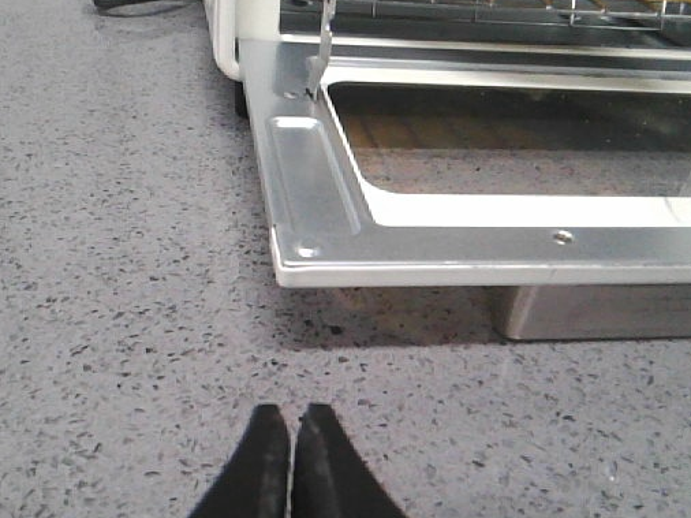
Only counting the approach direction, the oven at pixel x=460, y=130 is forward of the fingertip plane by 24.2 centimetres.
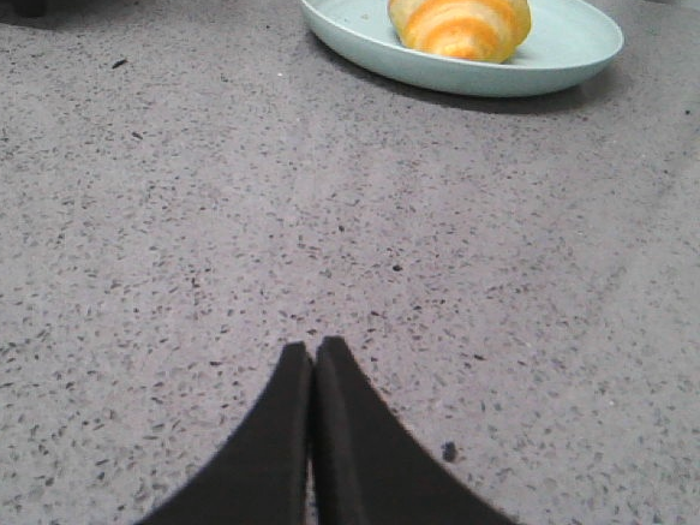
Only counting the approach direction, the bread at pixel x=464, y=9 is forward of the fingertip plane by 24.1 centimetres.
